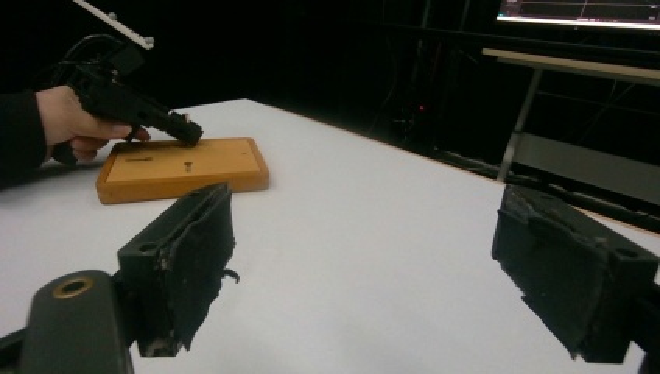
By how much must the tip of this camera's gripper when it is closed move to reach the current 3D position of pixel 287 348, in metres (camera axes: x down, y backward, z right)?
(0.095, -0.100, -0.035)

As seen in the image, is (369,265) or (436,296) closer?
(436,296)

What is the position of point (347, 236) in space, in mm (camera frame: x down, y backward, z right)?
(47, -326, 18)

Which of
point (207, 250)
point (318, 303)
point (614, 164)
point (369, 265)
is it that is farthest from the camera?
point (614, 164)

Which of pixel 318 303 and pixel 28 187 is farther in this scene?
pixel 28 187

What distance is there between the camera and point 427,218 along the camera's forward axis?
0.37 m

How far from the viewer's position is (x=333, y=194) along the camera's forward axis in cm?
39.7

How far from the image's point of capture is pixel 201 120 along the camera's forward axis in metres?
0.59

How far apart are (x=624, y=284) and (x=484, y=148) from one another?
6.955ft

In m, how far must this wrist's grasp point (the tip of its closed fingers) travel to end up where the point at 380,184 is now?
0.32

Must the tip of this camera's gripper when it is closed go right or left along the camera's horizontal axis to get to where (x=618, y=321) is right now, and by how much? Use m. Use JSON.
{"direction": "right", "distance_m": 0.048}

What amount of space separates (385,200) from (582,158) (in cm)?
163.5

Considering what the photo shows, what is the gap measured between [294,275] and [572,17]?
1735mm

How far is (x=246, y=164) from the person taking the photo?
39.5 cm

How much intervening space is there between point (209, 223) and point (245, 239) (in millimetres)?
232

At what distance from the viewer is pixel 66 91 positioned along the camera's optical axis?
13.49 inches

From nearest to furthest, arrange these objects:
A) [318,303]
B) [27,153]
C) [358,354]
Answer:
[358,354]
[318,303]
[27,153]

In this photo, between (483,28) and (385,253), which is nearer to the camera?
(385,253)

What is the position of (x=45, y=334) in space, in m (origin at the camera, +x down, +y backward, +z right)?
(0.022, -0.050, -0.042)

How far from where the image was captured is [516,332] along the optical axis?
0.24 m

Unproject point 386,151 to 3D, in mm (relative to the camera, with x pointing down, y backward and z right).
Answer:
(-55, -538, 91)

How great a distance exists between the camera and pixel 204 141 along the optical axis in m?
0.45

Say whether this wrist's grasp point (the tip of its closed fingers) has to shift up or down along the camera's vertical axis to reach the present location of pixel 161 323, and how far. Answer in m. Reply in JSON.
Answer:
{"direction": "down", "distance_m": 0.021}

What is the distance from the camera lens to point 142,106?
0.35m

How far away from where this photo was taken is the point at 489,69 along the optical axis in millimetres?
1783

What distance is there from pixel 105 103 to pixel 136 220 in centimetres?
12.8

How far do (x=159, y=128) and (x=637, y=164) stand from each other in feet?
6.17
